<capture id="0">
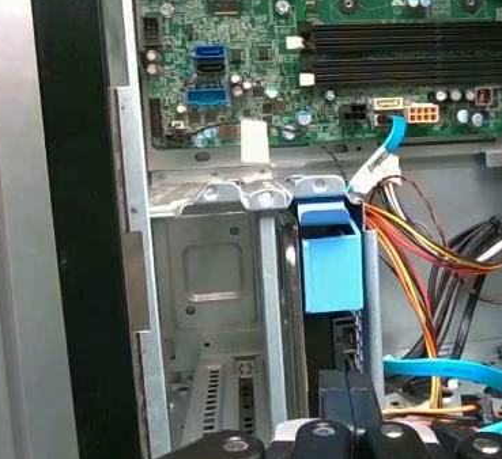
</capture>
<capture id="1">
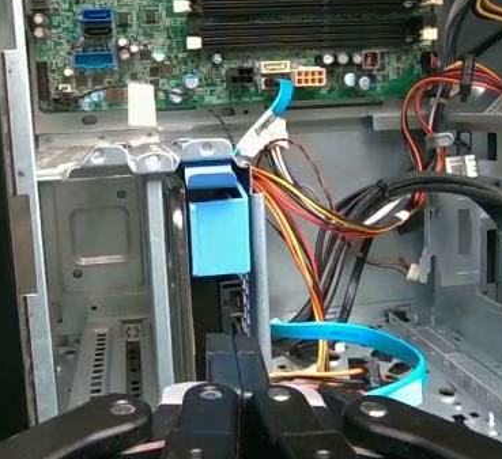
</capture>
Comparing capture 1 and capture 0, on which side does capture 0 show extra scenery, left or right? left
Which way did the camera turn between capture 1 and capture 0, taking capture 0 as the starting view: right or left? right
